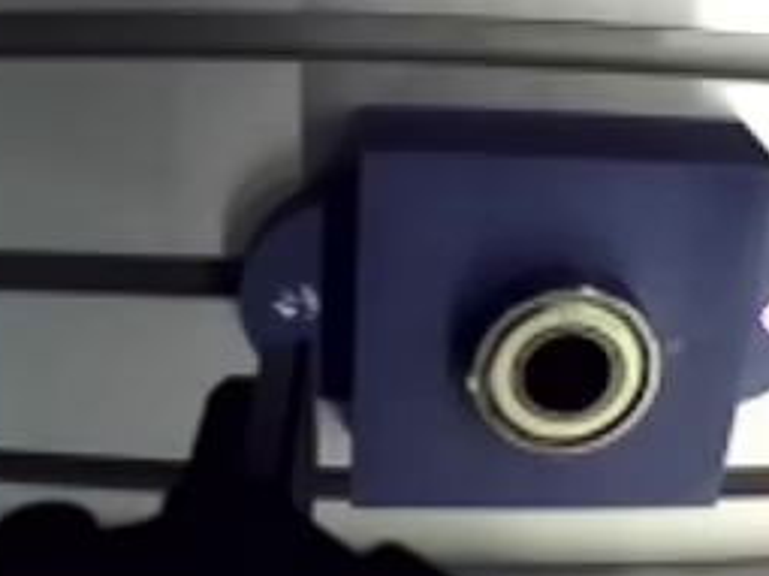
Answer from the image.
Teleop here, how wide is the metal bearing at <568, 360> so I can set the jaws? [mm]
~34 millimeters.
